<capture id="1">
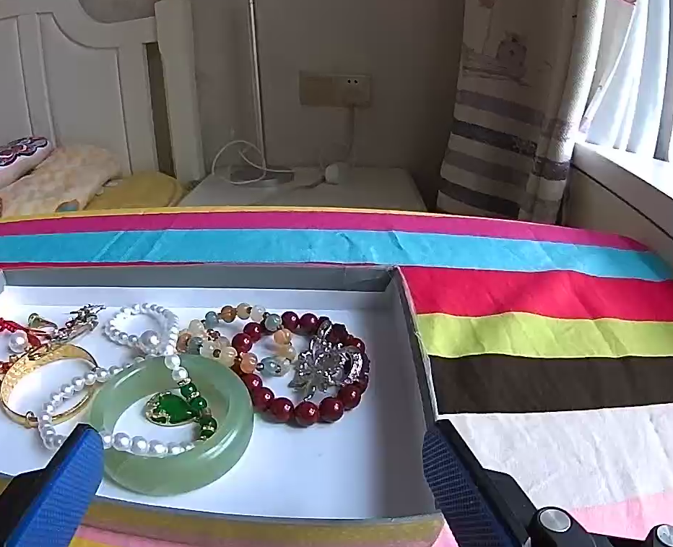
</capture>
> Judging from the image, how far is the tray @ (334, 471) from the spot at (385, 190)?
0.841 m
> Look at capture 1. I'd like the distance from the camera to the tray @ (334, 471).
0.177 m
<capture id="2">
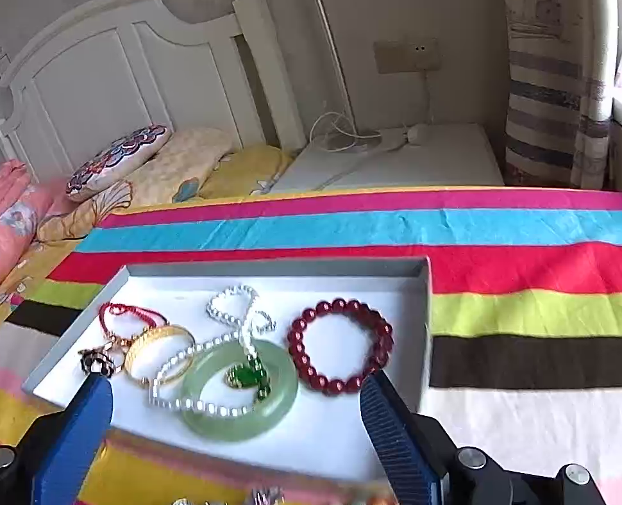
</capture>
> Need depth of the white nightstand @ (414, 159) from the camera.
0.871 m
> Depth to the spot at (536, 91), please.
0.643 m
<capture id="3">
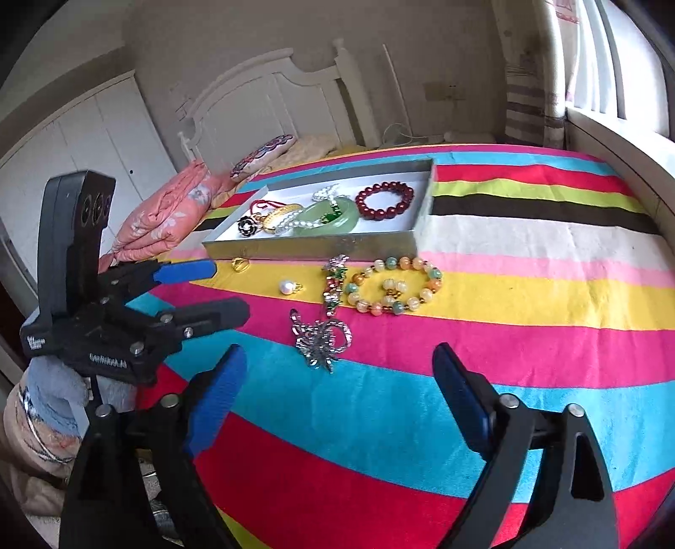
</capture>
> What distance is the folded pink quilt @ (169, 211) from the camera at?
1.016 m
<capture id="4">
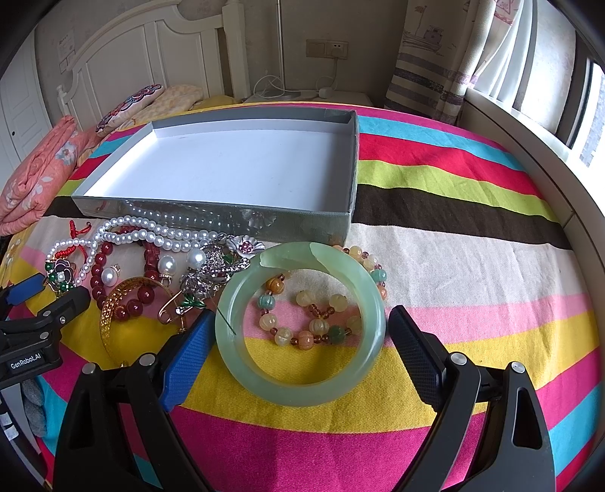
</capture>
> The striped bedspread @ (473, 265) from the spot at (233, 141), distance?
0.260 m
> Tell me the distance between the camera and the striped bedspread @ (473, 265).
0.135 m
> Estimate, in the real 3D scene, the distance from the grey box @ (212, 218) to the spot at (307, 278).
0.070 m
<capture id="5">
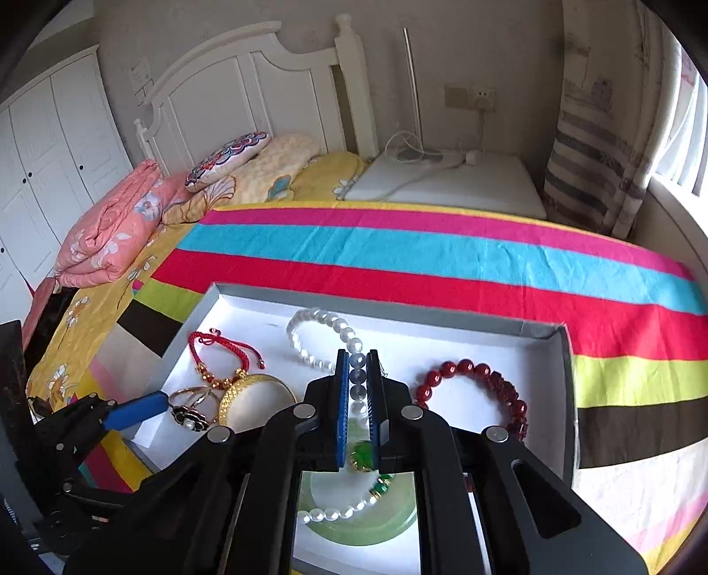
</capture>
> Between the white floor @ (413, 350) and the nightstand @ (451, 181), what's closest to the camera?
the white floor
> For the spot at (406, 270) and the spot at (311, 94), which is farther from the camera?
the spot at (311, 94)
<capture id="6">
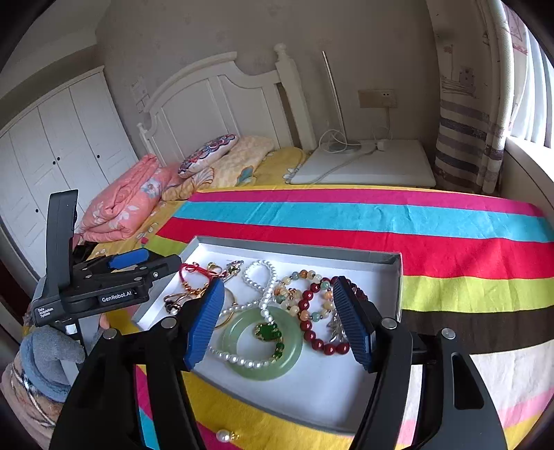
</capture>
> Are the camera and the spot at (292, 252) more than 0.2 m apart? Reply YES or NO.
YES
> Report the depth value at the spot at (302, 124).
0.970 m
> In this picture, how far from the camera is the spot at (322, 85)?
0.825 m
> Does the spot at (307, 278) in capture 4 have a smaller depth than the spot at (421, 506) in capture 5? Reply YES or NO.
NO
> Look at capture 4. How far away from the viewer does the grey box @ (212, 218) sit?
0.137 m
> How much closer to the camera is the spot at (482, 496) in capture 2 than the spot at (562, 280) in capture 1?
0.274 m
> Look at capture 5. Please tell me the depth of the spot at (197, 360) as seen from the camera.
0.203 m
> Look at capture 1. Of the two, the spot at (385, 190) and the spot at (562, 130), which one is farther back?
the spot at (385, 190)
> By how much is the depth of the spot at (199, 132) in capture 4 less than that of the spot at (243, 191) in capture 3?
0.335 m
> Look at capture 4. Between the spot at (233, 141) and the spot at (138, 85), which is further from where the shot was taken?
the spot at (138, 85)
